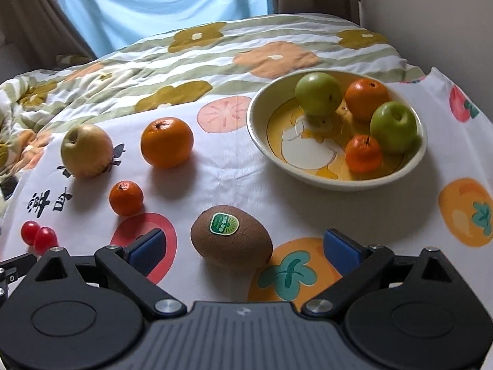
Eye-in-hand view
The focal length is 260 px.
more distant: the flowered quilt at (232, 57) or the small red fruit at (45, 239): the flowered quilt
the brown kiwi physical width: 63 mm
